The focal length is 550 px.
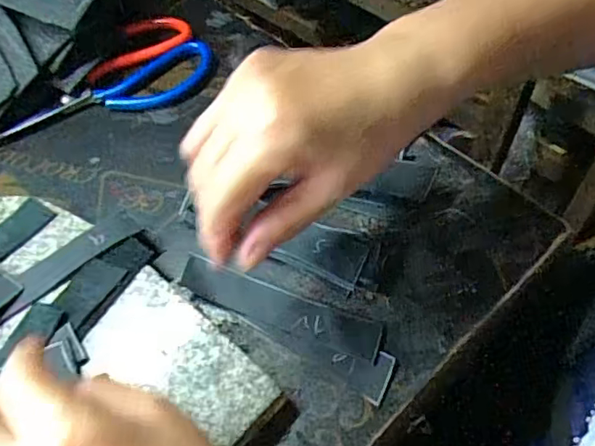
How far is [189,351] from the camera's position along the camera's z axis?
0.979 feet

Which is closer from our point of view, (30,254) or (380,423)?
(380,423)

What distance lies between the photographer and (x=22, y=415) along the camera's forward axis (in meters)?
0.205

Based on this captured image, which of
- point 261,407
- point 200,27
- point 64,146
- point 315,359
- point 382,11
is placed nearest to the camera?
point 261,407

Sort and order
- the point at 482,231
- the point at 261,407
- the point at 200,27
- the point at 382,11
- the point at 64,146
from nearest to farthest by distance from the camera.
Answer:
the point at 261,407 → the point at 482,231 → the point at 64,146 → the point at 200,27 → the point at 382,11

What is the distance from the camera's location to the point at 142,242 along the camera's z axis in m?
0.342

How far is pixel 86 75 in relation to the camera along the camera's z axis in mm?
446

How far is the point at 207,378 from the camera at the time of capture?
0.289 metres

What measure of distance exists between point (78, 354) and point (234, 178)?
0.497 ft

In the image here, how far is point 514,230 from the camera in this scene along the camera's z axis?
34.0 centimetres

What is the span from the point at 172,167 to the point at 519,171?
31.04 inches

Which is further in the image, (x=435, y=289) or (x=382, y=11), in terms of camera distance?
(x=382, y=11)

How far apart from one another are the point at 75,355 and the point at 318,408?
13.6 centimetres

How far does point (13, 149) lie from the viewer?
0.426 metres

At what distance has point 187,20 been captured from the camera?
1.610 ft

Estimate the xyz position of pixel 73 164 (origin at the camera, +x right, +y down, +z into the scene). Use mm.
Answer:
(-170, -44, 413)

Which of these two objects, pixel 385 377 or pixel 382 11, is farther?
pixel 382 11

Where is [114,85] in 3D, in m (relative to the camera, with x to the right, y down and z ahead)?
(-0.149, -0.112, 0.444)

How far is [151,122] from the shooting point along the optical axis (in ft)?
1.401

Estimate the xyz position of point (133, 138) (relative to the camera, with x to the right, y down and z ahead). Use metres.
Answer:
(-0.127, -0.066, 0.422)

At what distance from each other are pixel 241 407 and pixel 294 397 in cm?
3.3

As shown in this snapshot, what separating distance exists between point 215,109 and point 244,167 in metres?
0.042

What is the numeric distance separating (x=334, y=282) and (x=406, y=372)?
0.214 feet
